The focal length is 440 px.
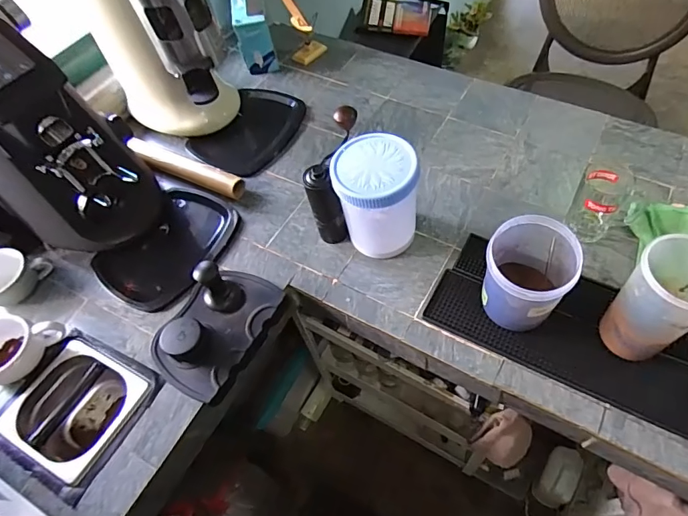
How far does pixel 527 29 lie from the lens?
2458 mm

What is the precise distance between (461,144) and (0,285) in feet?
2.799

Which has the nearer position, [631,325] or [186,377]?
[631,325]

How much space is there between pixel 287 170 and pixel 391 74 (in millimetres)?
360

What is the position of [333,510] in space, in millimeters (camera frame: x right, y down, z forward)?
(-29, 758, 1341)

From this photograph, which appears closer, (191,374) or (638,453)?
(638,453)

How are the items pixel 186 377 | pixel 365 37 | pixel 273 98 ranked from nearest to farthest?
pixel 186 377
pixel 273 98
pixel 365 37

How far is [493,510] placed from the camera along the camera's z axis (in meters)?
1.301

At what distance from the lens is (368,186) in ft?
2.066

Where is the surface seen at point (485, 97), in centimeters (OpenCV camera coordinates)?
(30.6, -34.7, 93.4)

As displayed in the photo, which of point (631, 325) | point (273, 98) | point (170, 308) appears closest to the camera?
point (631, 325)

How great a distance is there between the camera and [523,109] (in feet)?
2.961

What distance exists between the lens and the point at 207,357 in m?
0.703

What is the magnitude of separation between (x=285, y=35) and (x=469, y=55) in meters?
1.653

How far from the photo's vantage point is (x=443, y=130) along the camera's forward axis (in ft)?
2.964

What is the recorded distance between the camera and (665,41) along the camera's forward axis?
1077mm

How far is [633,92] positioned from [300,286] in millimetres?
1109

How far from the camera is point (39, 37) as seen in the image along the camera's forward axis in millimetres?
864

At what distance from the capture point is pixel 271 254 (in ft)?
2.633

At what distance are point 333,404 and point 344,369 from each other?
1.178 feet

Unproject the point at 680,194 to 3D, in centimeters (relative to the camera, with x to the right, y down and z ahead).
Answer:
(59.9, -11.3, 74.0)

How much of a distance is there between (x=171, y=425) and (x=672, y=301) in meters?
0.668

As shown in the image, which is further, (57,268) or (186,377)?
(57,268)
